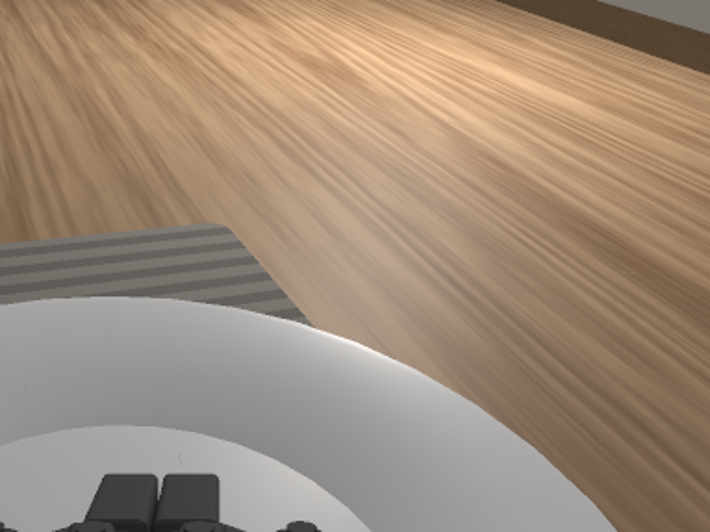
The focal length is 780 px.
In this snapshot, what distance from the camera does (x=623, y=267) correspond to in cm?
36.8

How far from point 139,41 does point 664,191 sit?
1.266 feet

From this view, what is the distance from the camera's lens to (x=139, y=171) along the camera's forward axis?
1.241ft

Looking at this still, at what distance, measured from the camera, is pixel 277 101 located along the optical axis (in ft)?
1.680

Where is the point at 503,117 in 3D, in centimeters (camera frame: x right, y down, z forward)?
(9.5, -9.9, 54.9)

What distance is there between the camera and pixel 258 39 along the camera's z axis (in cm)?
65.5

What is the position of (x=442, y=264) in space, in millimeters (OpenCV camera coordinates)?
(35, -1, 342)

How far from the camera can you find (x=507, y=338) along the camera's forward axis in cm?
29.8

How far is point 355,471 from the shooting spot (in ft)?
0.685

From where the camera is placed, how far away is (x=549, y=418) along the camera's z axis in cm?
25.9

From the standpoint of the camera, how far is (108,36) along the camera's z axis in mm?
601
